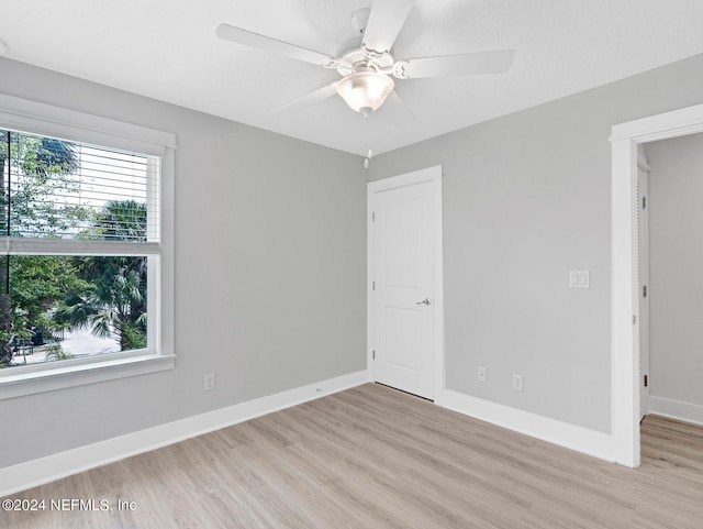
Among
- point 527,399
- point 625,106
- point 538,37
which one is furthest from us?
point 527,399

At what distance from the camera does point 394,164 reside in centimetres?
388

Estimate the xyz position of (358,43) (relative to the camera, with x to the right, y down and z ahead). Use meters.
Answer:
(0.03, -1.03, 1.72)

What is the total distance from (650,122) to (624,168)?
0.30 meters

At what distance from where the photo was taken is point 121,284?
2637 mm

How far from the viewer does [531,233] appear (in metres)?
2.87

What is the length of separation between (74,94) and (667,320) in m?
4.88

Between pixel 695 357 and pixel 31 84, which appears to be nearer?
pixel 31 84

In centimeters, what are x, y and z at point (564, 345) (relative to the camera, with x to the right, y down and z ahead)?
(155, 59, 269)

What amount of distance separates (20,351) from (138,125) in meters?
1.64

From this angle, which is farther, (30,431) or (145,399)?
(145,399)

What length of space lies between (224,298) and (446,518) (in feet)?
7.12

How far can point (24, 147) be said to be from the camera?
226 cm

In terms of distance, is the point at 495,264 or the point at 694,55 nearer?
the point at 694,55

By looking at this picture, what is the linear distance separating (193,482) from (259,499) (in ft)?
1.53

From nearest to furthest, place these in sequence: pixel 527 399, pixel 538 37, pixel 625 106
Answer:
pixel 538 37 < pixel 625 106 < pixel 527 399

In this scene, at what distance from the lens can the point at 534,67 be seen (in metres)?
2.26

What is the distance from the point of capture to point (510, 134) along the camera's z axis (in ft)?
9.75

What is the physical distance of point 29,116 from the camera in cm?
220

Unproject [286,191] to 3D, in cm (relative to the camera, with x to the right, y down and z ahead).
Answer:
(-61, -68, 345)

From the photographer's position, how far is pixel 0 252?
211 centimetres

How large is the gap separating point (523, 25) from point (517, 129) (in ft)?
3.84

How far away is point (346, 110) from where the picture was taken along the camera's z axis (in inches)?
113
